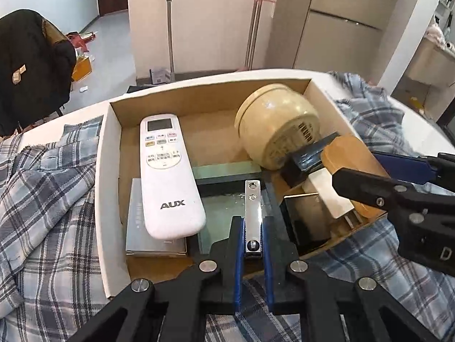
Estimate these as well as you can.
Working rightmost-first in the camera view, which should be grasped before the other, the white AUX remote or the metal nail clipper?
the metal nail clipper
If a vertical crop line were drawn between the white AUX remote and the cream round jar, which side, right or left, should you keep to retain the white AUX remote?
left
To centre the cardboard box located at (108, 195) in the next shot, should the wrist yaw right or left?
left
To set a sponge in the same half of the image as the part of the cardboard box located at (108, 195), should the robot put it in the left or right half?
left
